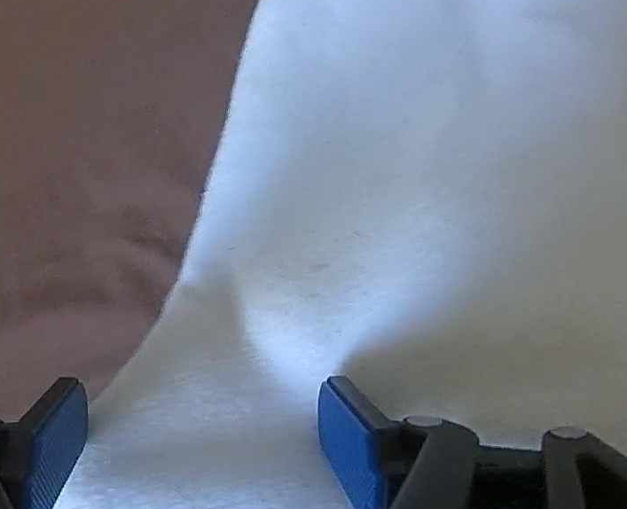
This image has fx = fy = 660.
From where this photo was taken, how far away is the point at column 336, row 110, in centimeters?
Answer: 20.8
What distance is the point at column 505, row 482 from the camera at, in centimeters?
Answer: 9.8
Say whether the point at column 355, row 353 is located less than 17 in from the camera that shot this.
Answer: yep
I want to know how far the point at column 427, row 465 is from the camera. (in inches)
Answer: 3.7
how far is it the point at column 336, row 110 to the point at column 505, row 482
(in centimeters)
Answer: 13.8
